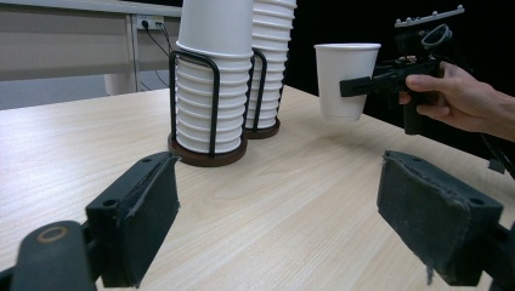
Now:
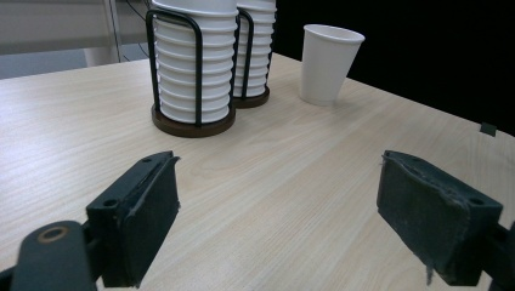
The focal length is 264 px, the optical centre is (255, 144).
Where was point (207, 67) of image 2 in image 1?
[222, 102]
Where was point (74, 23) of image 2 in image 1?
[98, 52]
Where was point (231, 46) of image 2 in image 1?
[245, 83]
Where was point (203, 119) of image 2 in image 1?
[216, 149]
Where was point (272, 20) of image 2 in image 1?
[284, 58]
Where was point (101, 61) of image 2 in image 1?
[119, 86]
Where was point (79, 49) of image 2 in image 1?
[100, 75]
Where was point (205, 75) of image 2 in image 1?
[221, 110]
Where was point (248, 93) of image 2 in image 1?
[259, 125]
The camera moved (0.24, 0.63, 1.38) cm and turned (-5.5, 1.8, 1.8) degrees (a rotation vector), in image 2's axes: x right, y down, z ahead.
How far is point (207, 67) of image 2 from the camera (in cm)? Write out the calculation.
Match in image 1: (222, 102)
Lens distortion: small
Without the rotation = (222, 102) rotated by (5.5, -1.8, -1.8) degrees = (211, 77)
Shift in y = 77 - 67 = 10 px
Pixels from centre = 77 - 144 = -67 px
Depth = (focal length * move down - pixels from centre * move ahead) / shift = (264 * 0.63 - (-67) * 1.38) / 10 = (166.32 - (-92.46)) / 10 = 258.78 / 10 = 25.9 cm
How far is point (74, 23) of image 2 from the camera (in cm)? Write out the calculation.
Match in image 1: (98, 52)
Lens distortion: small
Without the rotation = (98, 52) rotated by (5.5, -1.8, -1.8) degrees = (77, 26)
Shift in x = 77 - 74 = 3 px, too small to triangulate
Depth: about 119.4 cm
